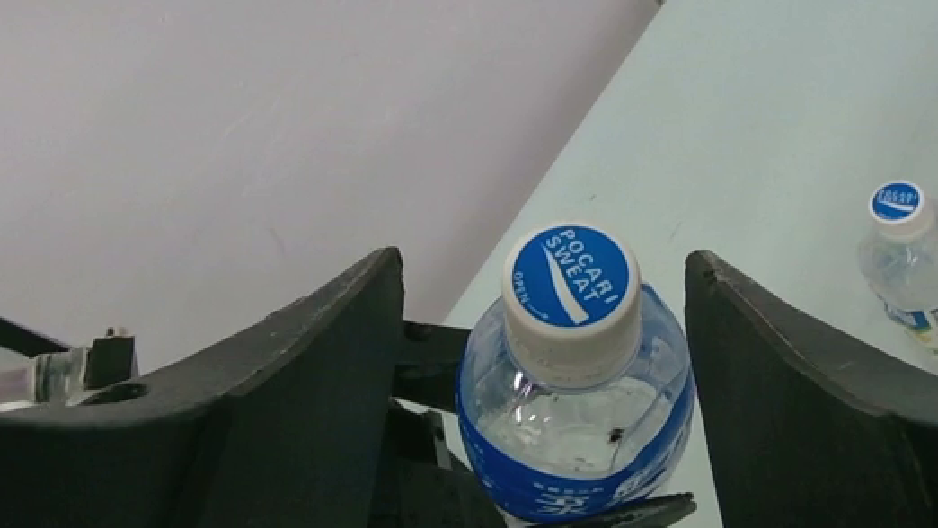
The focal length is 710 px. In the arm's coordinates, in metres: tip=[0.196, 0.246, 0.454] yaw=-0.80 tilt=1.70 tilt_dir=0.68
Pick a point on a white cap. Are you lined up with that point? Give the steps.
White cap: at (568, 273)
Going straight down, the gripper lands at: (551, 276)
Offset right in the picture ≈ 0.004 m
Offset up in the picture ≈ 0.001 m
Picture right, in the arm's axes = (cos(yaw), sin(yaw)) = (cos(-0.80), sin(-0.80)) = (0.697, -0.717)
Picture up, in the arm's axes = (-sin(yaw), cos(yaw)) = (0.717, 0.697)
Move = offset right * picture right + offset up * picture up = 0.004 * (0.697, -0.717) + 0.001 * (0.717, 0.697) = (0.004, -0.002) m
Goal = tip + move = (0.196, 0.246) + (0.004, -0.002) = (0.200, 0.244) m
Distance to move = sqrt(0.004^2 + (-0.002)^2) = 0.004 m
Lined up (within 0.02 m)? 0.004 < 0.02, so yes
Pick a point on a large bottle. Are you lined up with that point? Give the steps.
Large bottle: at (577, 388)
Going straight down, the gripper lands at: (551, 276)
Offset right in the picture ≈ -0.013 m, ignoring height (the point only appears right of the landing spot because of the viewpoint)
Offset up in the picture ≈ -0.009 m
Picture right, in the arm's axes = (cos(yaw), sin(yaw)) = (cos(-0.80), sin(-0.80)) = (0.697, -0.717)
Picture up, in the arm's axes = (-sin(yaw), cos(yaw)) = (0.717, 0.697)
Move = offset right * picture right + offset up * picture up = -0.013 * (0.697, -0.717) + (-0.009) * (0.717, 0.697) = (-0.016, 0.003) m
Goal = tip + move = (0.196, 0.246) + (-0.016, 0.003) = (0.180, 0.249) m
Distance to move = sqrt((-0.016)^2 + 0.003^2) = 0.016 m
Lined up (within 0.02 m)? 0.016 < 0.02, so yes
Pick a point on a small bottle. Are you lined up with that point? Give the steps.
Small bottle: at (931, 272)
Going straight down, the gripper lands at: (551, 276)
Offset right in the picture ≈ 0.067 m
Offset up in the picture ≈ 0.159 m
Picture right, in the arm's axes = (cos(yaw), sin(yaw)) = (cos(-0.80), sin(-0.80)) = (0.697, -0.717)
Picture up, in the arm's axes = (-sin(yaw), cos(yaw)) = (0.717, 0.697)
Move = offset right * picture right + offset up * picture up = 0.067 * (0.697, -0.717) + 0.159 * (0.717, 0.697) = (0.161, 0.063) m
Goal = tip + move = (0.196, 0.246) + (0.161, 0.063) = (0.357, 0.309) m
Distance to move = sqrt(0.161^2 + 0.063^2) = 0.173 m
Lined up (within 0.02 m)? 0.173 >= 0.02, so no
